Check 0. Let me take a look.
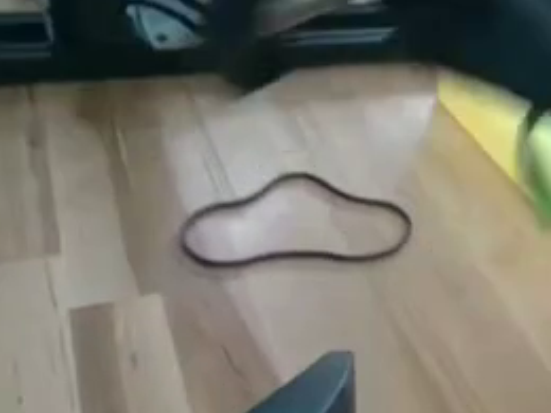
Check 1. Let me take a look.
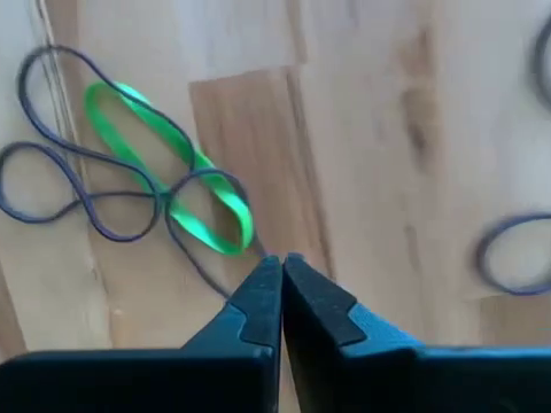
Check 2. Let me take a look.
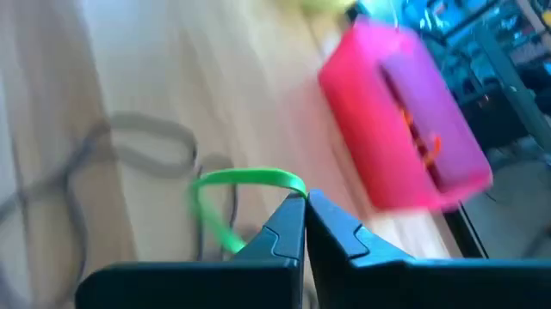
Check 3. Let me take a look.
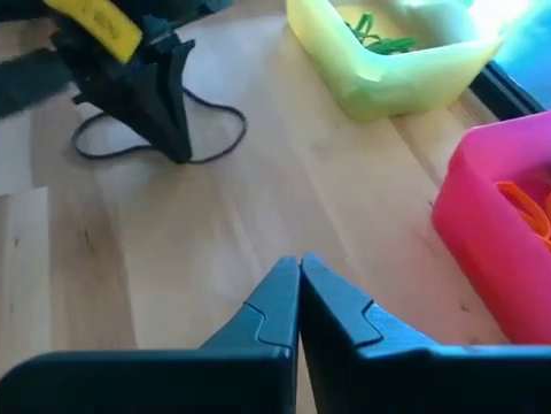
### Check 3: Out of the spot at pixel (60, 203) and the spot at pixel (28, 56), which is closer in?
Between the spot at pixel (60, 203) and the spot at pixel (28, 56), the one more in the foreground is the spot at pixel (28, 56).

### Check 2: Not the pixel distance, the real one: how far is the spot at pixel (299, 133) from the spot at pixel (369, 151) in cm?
Going straight from the spot at pixel (299, 133) to the spot at pixel (369, 151) covers 6.8cm.

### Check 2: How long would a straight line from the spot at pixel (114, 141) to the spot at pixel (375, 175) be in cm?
Between the spot at pixel (114, 141) and the spot at pixel (375, 175), the distance is 21.0cm.

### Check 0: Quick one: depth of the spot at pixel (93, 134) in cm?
The camera is separated from the spot at pixel (93, 134) by 48.0cm.

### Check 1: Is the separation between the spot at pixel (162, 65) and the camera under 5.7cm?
no

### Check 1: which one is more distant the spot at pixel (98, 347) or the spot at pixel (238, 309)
Checking the spot at pixel (98, 347) against the spot at pixel (238, 309), the farther from the camera turns out to be the spot at pixel (98, 347).

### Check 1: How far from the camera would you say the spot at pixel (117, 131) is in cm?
The distance from the camera to the spot at pixel (117, 131) is 13.2cm.

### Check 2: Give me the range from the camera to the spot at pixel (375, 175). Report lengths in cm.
From where the picture was taken, the spot at pixel (375, 175) is about 25.8cm away.

